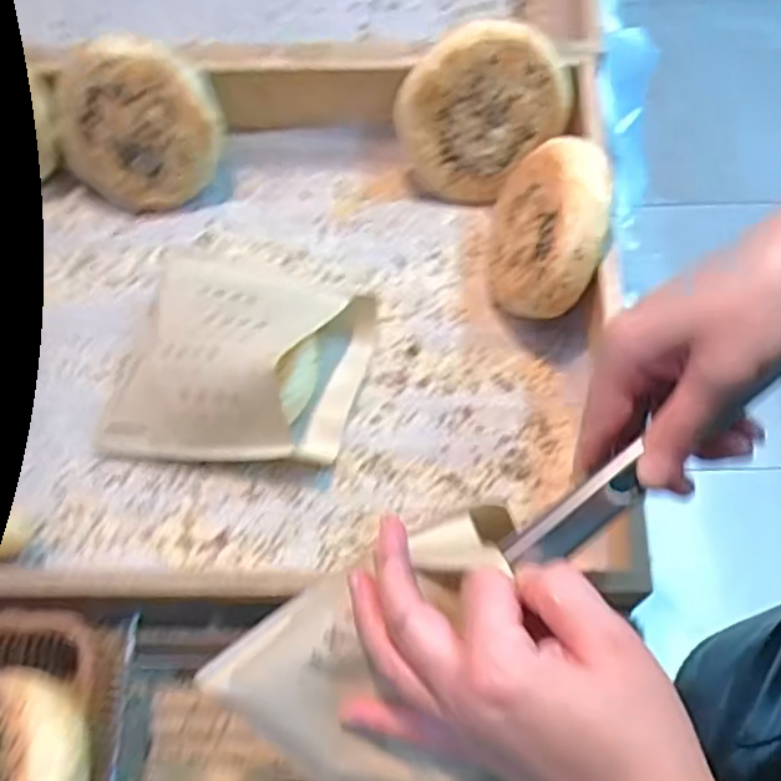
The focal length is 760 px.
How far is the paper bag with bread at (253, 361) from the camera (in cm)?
51.9
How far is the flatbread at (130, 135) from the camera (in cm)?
57.0
